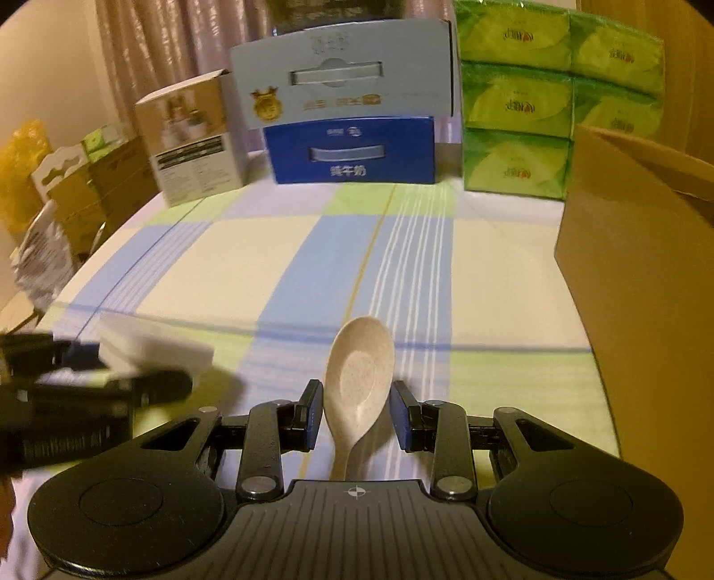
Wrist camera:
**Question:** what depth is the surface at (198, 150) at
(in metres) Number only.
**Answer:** 0.394

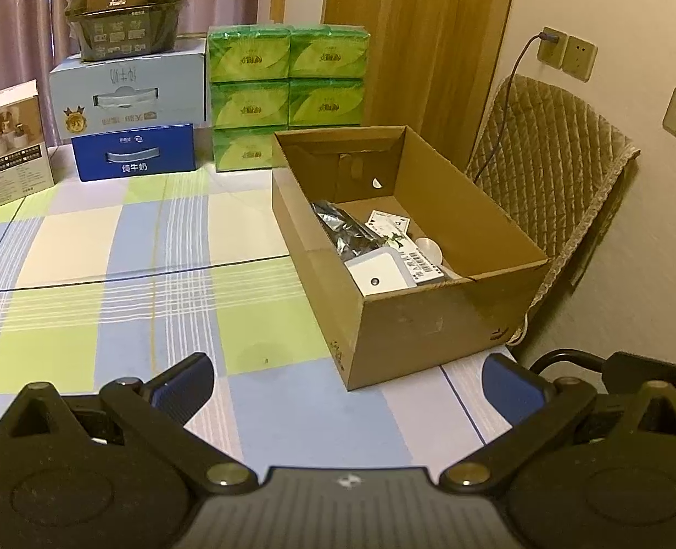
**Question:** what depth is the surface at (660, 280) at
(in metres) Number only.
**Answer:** 0.628

